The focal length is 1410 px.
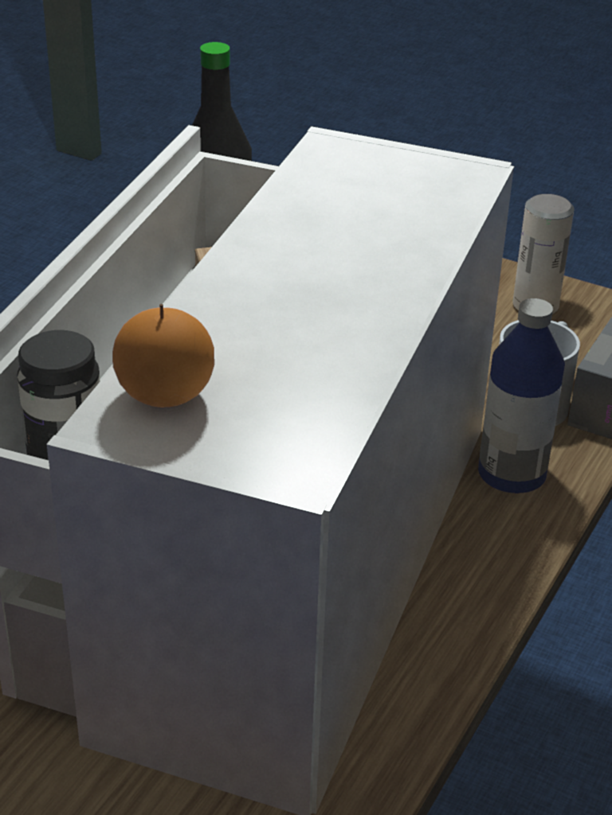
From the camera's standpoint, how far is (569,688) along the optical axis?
6.995 ft

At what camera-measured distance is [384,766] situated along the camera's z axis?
1.088m

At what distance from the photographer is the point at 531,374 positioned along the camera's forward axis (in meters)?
1.275

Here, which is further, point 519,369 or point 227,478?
point 519,369

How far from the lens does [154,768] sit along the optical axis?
3.544 feet

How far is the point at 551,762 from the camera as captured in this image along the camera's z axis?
6.619ft

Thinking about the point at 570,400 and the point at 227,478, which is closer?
the point at 227,478

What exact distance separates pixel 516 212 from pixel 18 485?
8.203 feet

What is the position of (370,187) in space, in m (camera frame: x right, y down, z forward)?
(0.056, -0.190, 1.216)

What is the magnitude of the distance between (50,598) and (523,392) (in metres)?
0.464

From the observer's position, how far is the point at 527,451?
1325 mm

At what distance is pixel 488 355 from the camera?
1361mm

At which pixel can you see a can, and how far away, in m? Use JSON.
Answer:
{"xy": [543, 249], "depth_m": 1.548}

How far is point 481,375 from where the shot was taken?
4.431 feet

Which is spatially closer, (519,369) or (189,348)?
(189,348)

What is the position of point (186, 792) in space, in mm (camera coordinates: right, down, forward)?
(-91, 291, 1065)

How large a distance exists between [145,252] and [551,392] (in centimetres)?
38.9

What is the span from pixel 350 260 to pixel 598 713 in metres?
1.200
